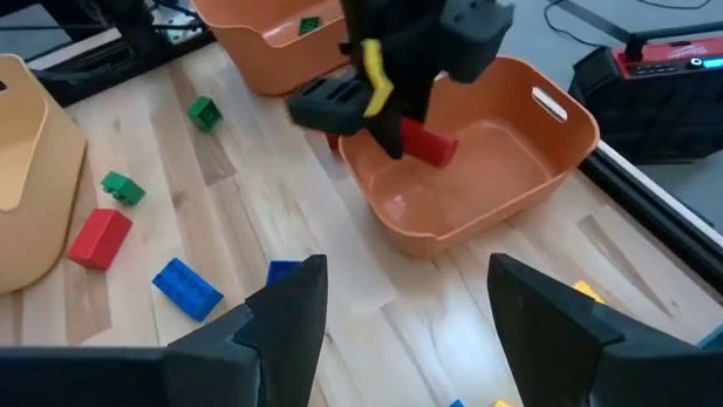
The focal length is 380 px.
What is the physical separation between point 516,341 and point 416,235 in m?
0.204

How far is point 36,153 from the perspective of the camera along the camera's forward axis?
425mm

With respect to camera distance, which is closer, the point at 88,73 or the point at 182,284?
the point at 182,284

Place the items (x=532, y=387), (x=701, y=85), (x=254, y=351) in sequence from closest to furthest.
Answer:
(x=254, y=351)
(x=532, y=387)
(x=701, y=85)

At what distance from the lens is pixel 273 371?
6.4 centimetres

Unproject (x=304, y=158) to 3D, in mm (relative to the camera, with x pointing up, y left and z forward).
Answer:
(53, 69, 457)

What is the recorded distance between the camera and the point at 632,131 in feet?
3.923

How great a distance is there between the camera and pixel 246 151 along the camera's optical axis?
479 millimetres

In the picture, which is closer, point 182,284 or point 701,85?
point 182,284

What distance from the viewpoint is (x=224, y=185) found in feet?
1.495

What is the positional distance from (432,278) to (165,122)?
431mm

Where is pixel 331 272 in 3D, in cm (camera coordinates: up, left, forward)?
(-6.8, 3.0, 37.2)

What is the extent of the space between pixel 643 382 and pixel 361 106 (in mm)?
206

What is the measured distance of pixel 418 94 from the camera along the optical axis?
0.312 meters

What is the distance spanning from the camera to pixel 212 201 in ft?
1.461

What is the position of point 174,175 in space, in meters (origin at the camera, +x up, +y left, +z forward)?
(0.035, 0.235, 0.479)

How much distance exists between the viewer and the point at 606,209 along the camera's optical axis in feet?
1.171

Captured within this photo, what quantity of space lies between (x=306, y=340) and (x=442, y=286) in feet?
0.917

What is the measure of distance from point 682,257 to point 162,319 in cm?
48.2

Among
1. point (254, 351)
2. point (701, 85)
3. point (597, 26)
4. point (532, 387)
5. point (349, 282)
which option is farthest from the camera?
point (597, 26)

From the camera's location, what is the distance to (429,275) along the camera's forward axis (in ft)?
1.159

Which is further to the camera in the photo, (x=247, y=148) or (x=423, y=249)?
(x=247, y=148)
